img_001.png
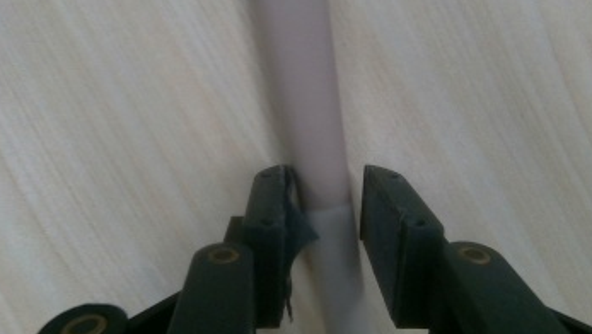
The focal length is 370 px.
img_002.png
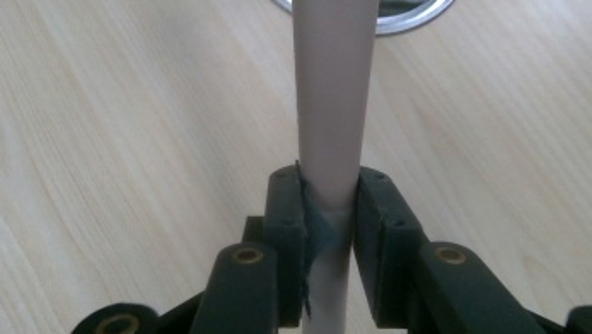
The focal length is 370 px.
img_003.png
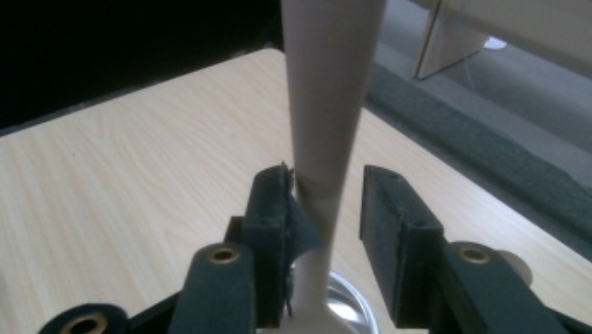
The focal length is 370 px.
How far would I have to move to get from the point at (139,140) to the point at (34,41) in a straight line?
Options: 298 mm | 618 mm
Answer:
298 mm
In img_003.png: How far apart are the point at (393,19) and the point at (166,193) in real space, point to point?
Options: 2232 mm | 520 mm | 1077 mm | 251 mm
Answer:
2232 mm
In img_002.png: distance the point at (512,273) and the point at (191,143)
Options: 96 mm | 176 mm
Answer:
176 mm
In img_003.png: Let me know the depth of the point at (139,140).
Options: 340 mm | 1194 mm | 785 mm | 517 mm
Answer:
517 mm
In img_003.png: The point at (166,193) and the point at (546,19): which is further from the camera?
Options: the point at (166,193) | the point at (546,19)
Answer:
the point at (546,19)
